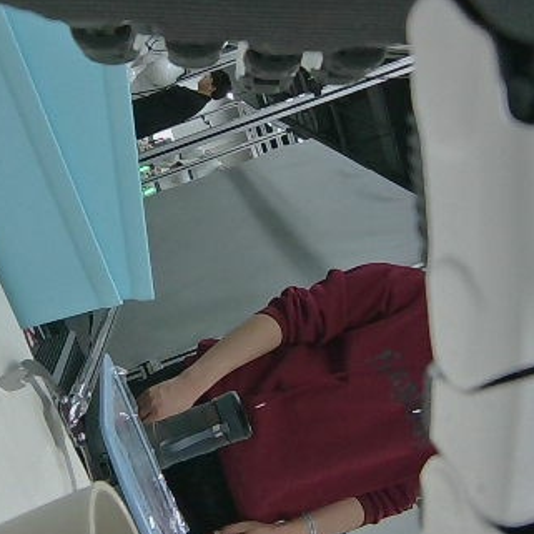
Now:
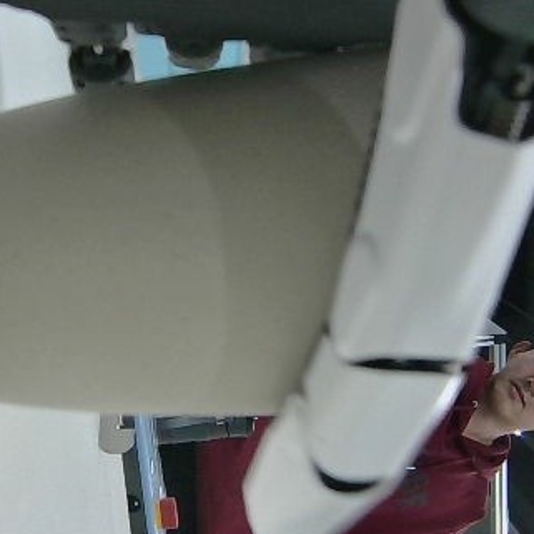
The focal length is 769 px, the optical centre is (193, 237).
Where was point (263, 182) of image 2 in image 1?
out of view
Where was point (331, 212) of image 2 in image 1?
out of view
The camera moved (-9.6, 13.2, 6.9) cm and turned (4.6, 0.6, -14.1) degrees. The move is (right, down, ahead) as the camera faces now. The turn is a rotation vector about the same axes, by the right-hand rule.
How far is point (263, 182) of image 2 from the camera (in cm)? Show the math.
Match in image 1: out of view, so can't triangulate
Estimated depth: about 11.3 cm
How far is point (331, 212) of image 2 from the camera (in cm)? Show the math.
Match in image 1: out of view, so can't triangulate
Estimated depth: about 11.0 cm
